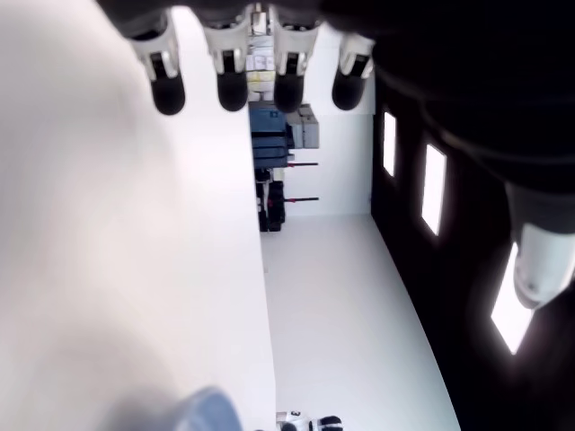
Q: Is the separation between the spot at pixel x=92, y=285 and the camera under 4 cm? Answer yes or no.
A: no
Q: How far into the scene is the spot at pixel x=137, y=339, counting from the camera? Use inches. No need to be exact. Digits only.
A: 5
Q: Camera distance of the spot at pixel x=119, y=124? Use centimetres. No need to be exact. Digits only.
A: 11
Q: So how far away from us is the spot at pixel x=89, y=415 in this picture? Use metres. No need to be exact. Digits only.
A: 0.07
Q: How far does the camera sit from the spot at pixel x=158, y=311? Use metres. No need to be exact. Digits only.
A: 0.14
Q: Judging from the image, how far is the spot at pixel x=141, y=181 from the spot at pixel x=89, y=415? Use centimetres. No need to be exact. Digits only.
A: 8
